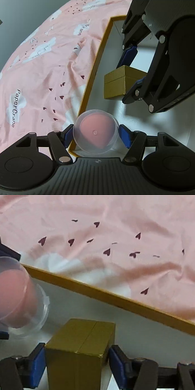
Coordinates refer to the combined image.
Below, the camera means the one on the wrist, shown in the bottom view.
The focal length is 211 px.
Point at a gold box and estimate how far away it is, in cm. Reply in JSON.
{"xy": [79, 354], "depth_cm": 11.8}
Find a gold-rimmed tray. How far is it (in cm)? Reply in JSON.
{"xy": [138, 304], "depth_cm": 18.8}
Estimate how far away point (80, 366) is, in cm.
12.0
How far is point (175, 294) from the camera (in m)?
0.264
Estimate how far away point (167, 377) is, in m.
0.086
